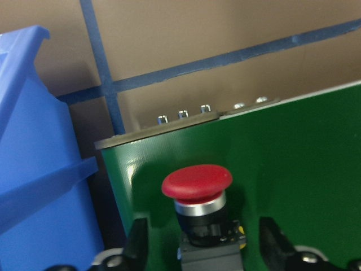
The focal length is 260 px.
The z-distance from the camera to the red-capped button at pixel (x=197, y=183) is 15.0 centimeters.
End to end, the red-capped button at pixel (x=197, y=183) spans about 4.2 centimeters.
